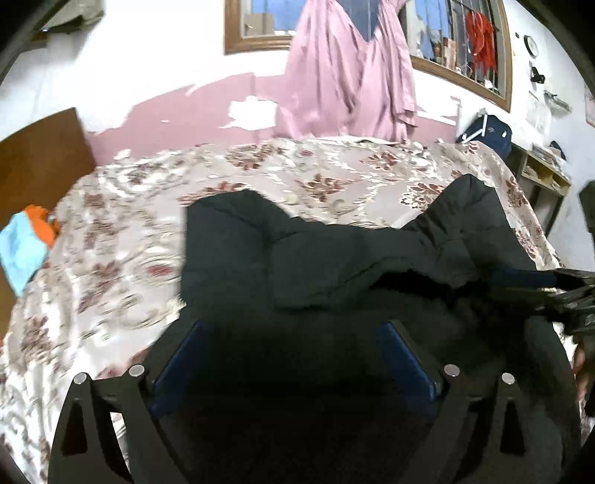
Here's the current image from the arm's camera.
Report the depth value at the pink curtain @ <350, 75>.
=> 73.4 cm
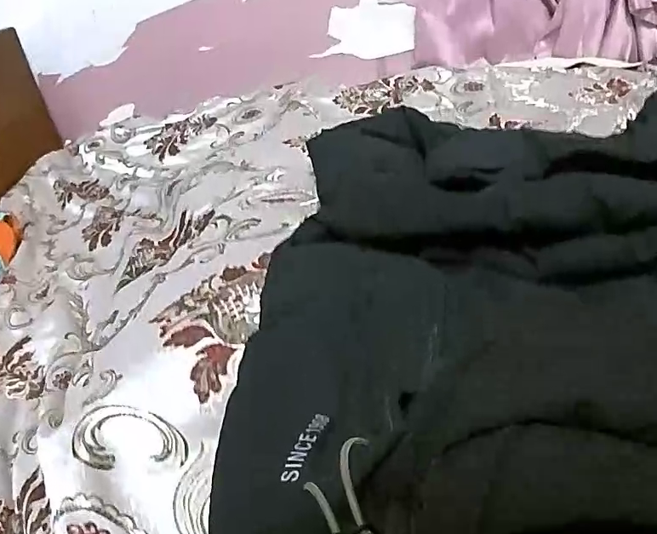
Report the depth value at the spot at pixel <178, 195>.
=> 71.0 cm
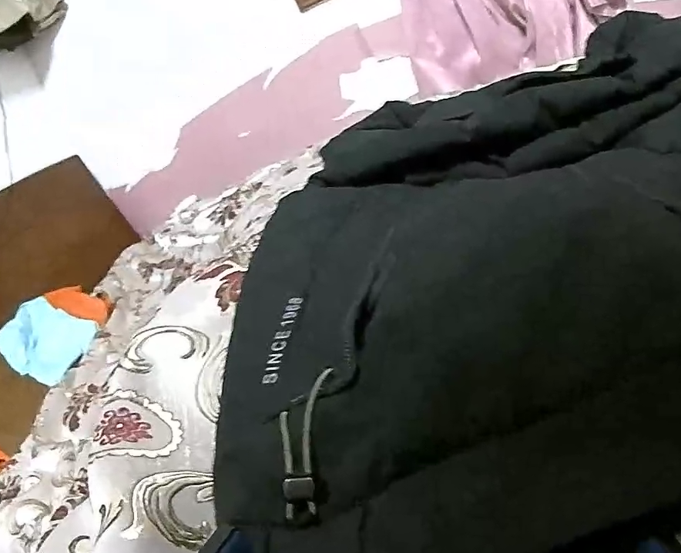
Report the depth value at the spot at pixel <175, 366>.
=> 30.9 cm
